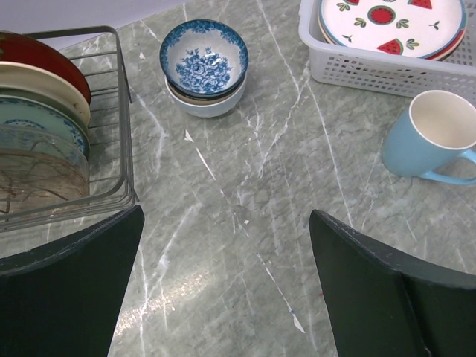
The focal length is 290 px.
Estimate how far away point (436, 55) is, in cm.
40.3
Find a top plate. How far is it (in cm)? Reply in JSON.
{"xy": [405, 27], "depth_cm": 43.5}
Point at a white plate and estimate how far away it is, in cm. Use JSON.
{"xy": [18, 76], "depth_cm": 33.3}
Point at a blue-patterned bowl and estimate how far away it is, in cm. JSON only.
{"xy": [204, 53], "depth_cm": 43.6}
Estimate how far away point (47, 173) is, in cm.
35.4
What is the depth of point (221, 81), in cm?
43.1
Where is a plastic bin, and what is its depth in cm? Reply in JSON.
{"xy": [336, 65], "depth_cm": 42.0}
